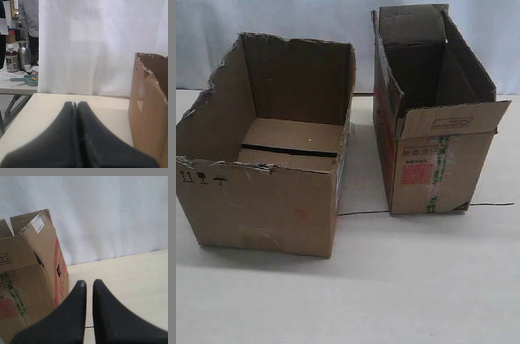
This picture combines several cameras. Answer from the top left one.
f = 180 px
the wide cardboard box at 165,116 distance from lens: 24.8 cm
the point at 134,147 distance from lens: 45.1 cm
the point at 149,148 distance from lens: 32.2 cm
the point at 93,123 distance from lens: 8.8 cm
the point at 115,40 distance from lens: 64.7 cm
